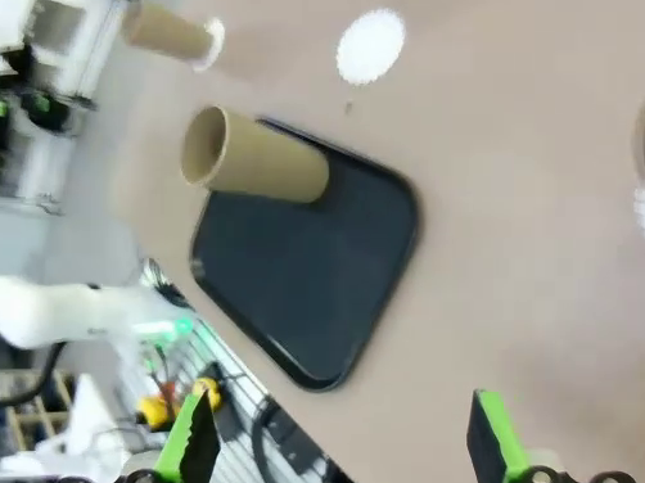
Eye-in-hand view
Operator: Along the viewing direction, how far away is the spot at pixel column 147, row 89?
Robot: 91.7 centimetres
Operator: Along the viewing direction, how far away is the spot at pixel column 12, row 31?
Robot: 285.2 centimetres
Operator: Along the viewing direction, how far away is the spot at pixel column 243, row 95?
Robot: 67.7 centimetres
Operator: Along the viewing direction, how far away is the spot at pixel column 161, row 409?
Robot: 88.0 centimetres
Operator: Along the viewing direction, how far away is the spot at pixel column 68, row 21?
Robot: 315.8 centimetres
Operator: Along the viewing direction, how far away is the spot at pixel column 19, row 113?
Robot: 326.7 centimetres
